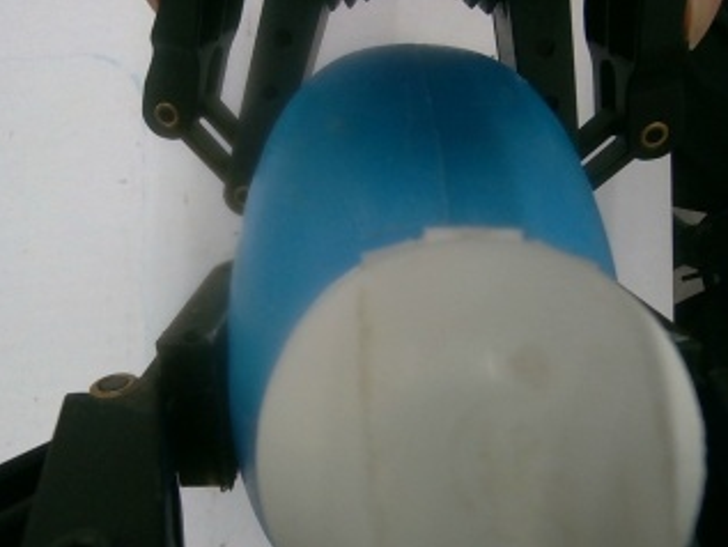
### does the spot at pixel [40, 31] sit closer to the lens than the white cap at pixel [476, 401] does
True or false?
False.

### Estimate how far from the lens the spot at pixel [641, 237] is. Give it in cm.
28.0 cm.

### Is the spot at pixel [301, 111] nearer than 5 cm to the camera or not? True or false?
False.

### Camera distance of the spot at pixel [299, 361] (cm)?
6.0 cm.

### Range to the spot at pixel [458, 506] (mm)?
53 mm.

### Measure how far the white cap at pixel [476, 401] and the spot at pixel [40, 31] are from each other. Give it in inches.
13.8 in.

